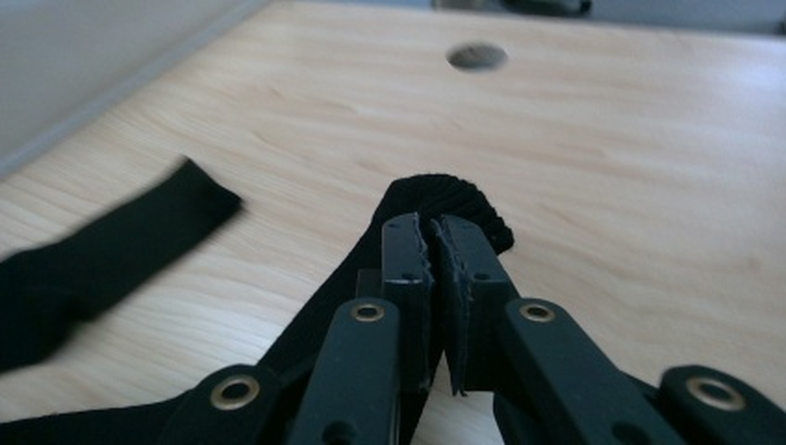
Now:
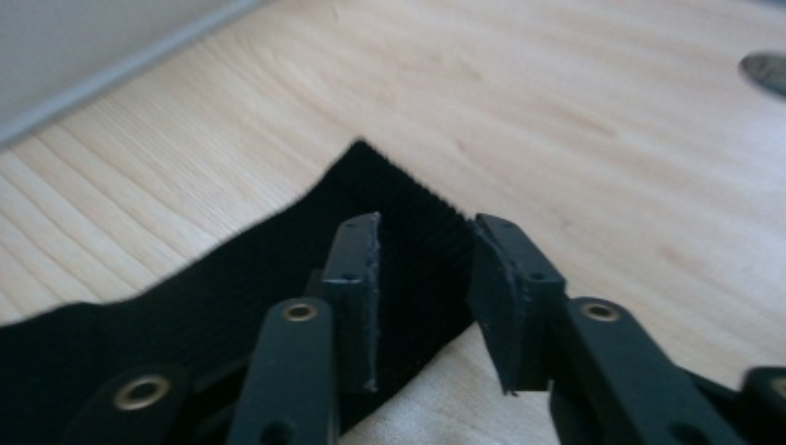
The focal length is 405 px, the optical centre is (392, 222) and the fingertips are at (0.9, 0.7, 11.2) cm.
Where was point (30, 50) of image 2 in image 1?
out of view
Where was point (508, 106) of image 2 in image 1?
[293, 107]
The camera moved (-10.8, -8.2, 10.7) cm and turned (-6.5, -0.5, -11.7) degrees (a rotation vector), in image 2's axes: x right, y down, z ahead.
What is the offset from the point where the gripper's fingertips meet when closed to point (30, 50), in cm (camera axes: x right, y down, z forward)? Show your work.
In image 1: out of view, so can't triangulate
Estimated depth ≈ 17.1 cm
Right of the camera = (x - centre x) × depth / focal length = (30 - 392) × 17.1 / 405 = -15.3 cm
Down from the camera = (y - centre y) × depth / focal length = (50 - 222) × 17.1 / 405 = -7.3 cm
From the fingertips = (right, down, depth) - fingertips = (-15.3, -7.3, 17.1) - (0.9, 0.7, 11.2) = (-16.2, -8.0, 5.9) cm
Between the fingers? no
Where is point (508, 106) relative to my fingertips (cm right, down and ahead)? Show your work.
In image 1: (293, 107)
Lens distortion: small
With the camera's turn undone = (293, 107) rotated by (6.5, 0.5, 11.7) degrees = (324, 38)
Shift in x = 324 - 508 = -184 px
Pixels from centre = 324 - 392 = -68 px
Depth = (focal length × move right - pixels from centre × move ahead) / shift = (405 × (-10.8) - (-68) × 10.7) / (-184) = (-4374 - (-727.6)) / (-184) = -3646.4 / (-184) = 19.8 cm
Right of the camera = (x - centre x) × depth / focal length = (508 - 392) × 19.8 / 405 = 5.7 cm
Down from the camera = (y - centre y) × depth / focal length = (106 - 222) × 19.8 / 405 = -5.7 cm
From the fingertips = (right, down, depth) - fingertips = (5.7, -5.7, 19.8) - (0.9, 0.7, 11.2) = (4.8, -6.4, 8.6) cm
Between the fingers? no
